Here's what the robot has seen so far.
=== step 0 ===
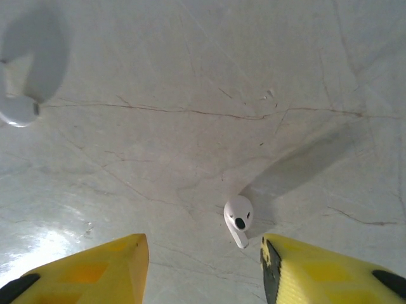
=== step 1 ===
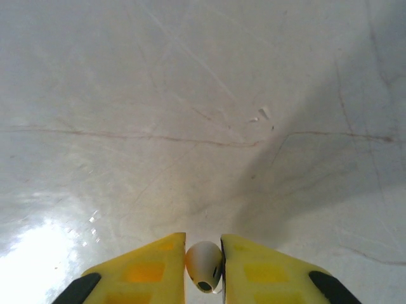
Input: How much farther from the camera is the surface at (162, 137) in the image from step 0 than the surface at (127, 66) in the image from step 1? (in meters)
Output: 0.048 meters.
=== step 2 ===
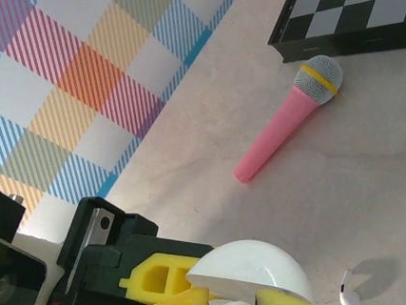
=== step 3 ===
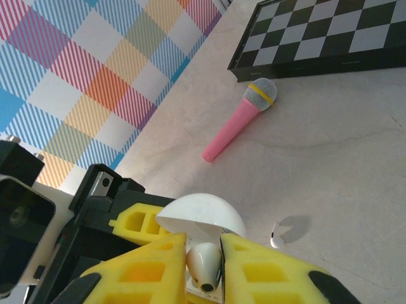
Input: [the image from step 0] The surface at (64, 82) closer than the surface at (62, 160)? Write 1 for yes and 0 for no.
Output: 1
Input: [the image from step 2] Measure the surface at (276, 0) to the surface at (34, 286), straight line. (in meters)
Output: 0.598 meters.
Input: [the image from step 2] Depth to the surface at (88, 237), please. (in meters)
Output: 0.173 meters.
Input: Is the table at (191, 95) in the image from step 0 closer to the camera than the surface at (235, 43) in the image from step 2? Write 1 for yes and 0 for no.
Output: 1
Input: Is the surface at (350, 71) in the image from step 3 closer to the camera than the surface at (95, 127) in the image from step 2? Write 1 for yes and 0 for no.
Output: 1
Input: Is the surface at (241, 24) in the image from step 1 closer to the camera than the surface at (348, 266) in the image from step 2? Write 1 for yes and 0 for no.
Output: 1
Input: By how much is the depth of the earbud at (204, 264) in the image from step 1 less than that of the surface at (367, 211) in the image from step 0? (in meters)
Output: 0.029 meters.
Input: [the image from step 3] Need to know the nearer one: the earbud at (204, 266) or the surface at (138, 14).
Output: The earbud at (204, 266).
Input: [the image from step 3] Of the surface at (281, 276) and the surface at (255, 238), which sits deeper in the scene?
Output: The surface at (255, 238).
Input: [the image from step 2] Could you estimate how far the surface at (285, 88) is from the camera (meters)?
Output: 0.503 meters.
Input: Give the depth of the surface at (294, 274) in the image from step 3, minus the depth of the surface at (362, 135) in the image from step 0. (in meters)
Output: -0.036 meters.
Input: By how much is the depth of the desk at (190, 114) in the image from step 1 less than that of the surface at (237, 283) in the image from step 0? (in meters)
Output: 0.073 meters.
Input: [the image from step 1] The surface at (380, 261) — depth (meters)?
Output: 0.092 meters.
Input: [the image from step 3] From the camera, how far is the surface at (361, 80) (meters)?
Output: 0.358 meters.
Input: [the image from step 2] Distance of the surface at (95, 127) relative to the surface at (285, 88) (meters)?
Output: 0.374 meters.
